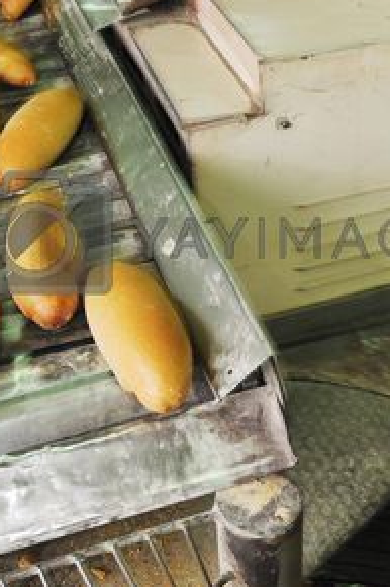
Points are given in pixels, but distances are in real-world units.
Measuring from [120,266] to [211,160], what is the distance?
1.60 feet

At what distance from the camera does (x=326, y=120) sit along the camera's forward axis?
1.68 metres

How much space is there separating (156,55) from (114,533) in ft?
2.83

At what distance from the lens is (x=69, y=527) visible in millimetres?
1061

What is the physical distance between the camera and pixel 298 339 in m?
2.02

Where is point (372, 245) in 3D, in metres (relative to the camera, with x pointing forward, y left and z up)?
(1.93, -0.36, 0.10)

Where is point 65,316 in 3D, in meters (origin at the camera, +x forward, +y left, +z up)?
(1.20, 0.16, -0.03)

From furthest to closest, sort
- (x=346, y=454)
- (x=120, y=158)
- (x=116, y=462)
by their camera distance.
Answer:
1. (x=346, y=454)
2. (x=120, y=158)
3. (x=116, y=462)

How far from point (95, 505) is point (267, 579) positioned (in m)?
0.28

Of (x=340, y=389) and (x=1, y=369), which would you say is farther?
(x=340, y=389)

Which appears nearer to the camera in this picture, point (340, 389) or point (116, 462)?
point (116, 462)

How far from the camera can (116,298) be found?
1142mm

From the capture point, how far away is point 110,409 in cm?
109

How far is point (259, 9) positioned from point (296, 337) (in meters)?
0.68

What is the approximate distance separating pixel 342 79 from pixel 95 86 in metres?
0.43

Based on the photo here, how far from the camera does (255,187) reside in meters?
1.71

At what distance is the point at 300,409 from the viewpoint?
1.81 meters

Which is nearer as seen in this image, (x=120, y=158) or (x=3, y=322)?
(x=3, y=322)

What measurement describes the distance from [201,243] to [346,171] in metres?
0.64

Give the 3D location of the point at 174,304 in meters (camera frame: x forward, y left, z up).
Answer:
(1.20, 0.02, -0.01)

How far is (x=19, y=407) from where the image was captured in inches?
42.8

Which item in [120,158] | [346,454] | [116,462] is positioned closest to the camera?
[116,462]

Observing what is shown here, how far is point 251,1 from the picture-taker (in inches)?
69.4
